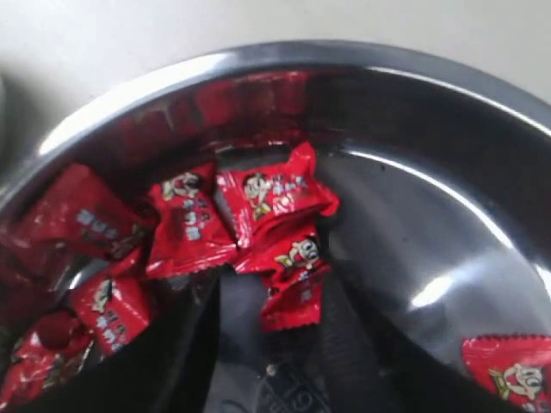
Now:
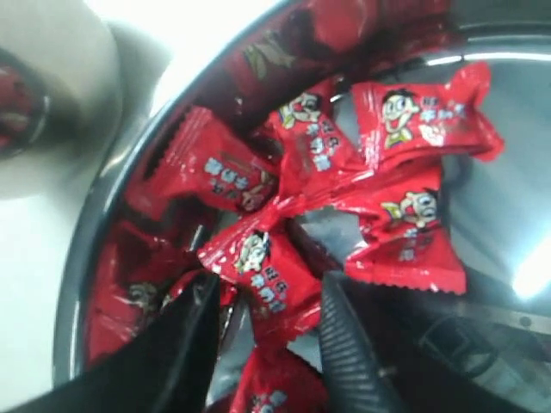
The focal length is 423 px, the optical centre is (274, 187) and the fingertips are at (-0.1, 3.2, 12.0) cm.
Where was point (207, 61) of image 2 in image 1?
[91, 126]
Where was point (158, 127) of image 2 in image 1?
[34, 179]
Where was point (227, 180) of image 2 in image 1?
[98, 230]
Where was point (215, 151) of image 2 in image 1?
[89, 204]
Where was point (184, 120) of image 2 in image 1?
[61, 175]
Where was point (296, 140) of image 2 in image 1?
[172, 212]
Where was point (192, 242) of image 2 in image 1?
[56, 283]
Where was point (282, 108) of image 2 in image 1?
[164, 183]
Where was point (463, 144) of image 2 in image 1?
[308, 206]
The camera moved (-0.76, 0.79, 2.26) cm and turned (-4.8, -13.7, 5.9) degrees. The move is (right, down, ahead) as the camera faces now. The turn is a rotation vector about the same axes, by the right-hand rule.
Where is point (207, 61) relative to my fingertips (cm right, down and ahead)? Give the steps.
Same point in image 1: (91, 126)
Lens distortion: small
With the camera's turn undone = (91, 126) rotated by (4.8, 13.7, -5.9) degrees = (193, 108)
Shift in y = 108 − 61 = 47 px
Pixels from centre = 108 − 187 = -79 px
Depth = (focal length × move down − pixels from centre × move ahead) ÷ shift = (423 × 0.79 − (-79) × 2.26) ÷ 47 = (334.17 − (-178.54)) ÷ 47 = 512.71 ÷ 47 = 10.9 cm
Right of the camera = (x − centre x) × depth ÷ focal length = (207 − 274) × 10.9 ÷ 423 = -1.7 cm
Down from the camera = (y − centre y) × depth ÷ focal length = (61 − 187) × 10.9 ÷ 423 = -3.2 cm
From the fingertips = (right, down, depth) − fingertips = (-1.7, -3.2, 10.9) − (-0.1, 3.2, 12.0) = (-1.6, -6.4, -1.1) cm
Is that point where the fingertips would close? no
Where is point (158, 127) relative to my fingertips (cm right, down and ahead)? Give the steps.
Same point in image 1: (34, 179)
Lens distortion: small
With the camera's turn undone = (34, 179) rotated by (4.8, 13.7, -5.9) degrees = (152, 163)
Shift in y = 163 − 127 = 36 px
Pixels from centre = 163 − 187 = -24 px
Depth = (focal length × move down − pixels from centre × move ahead) ÷ shift = (423 × 0.79 − (-24) × 2.26) ÷ 36 = (334.17 − (-54.24)) ÷ 36 = 388.41 ÷ 36 = 10.8 cm
Right of the camera = (x − centre x) × depth ÷ focal length = (158 − 274) × 10.8 ÷ 423 = -3.0 cm
Down from the camera = (y − centre y) × depth ÷ focal length = (127 − 187) × 10.8 ÷ 423 = -1.5 cm
From the fingertips = (right, down, depth) − fingertips = (-3.0, -1.5, 10.8) − (-0.1, 3.2, 12.0) = (-2.9, -4.7, -1.2) cm
Is that point where the fingertips would close? no
